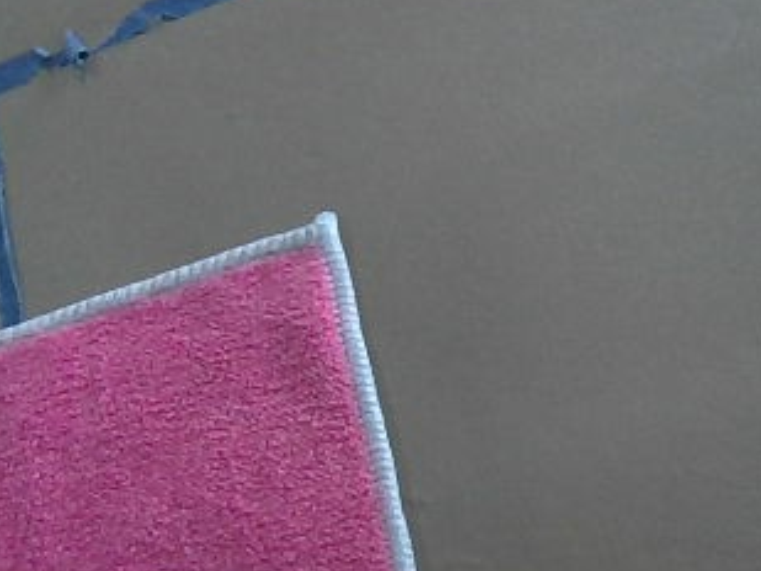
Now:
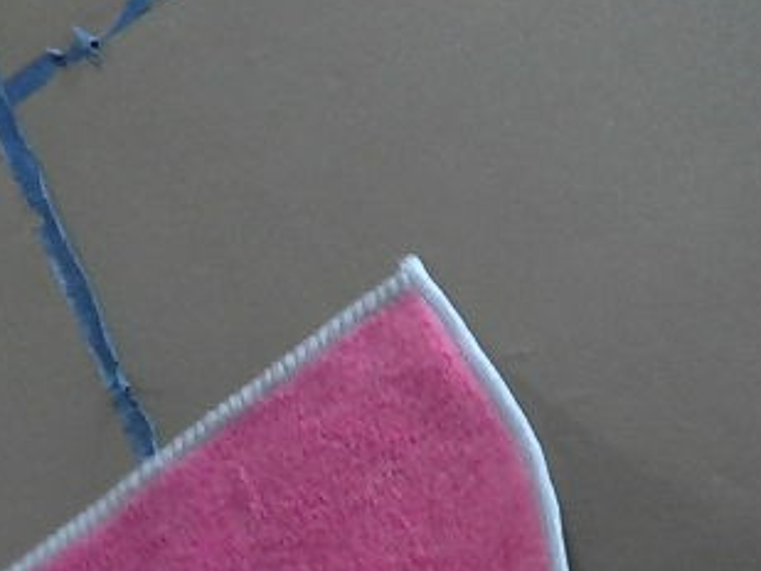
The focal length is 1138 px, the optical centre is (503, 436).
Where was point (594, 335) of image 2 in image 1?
[498, 503]
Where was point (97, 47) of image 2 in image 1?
[84, 59]
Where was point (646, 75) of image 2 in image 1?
[618, 242]
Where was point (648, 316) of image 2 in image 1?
[556, 498]
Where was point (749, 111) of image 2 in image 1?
[711, 311]
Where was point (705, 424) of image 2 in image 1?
out of view
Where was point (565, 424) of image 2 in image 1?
out of view
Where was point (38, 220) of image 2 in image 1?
out of view
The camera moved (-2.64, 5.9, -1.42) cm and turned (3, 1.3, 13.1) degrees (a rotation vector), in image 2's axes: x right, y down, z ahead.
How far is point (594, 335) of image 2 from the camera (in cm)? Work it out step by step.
Match in image 1: (498, 503)
Lens distortion: small
With the camera's turn undone = (498, 503) rotated by (-3, -1.3, -13.1) degrees = (495, 565)
Disparity in y = 565 - 335 = 230 px
Pixels from centre = 565 - 436 = 129 px
Depth = (focal length · move down - pixels from centre · move ahead) / disparity = (1138 · 5.9 - 129 · (-1.42)) / 230 = (6714.2 - (-183.18)) / 230 = 6897.38 / 230 = 30.0 cm
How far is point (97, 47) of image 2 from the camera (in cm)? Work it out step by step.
Match in image 1: (84, 59)
Lens distortion: small
With the camera's turn undone = (84, 59) rotated by (-3, -1.3, -13.1) degrees = (-7, 227)
Disparity in y = 227 - 47 = 180 px
Pixels from centre = 227 - 436 = -209 px
Depth = (focal length · move down - pixels from centre · move ahead) / disparity = (1138 · 5.9 - (-209) · (-1.42)) / 180 = (6714.2 - 296.78) / 180 = 6417.42 / 180 = 35.7 cm
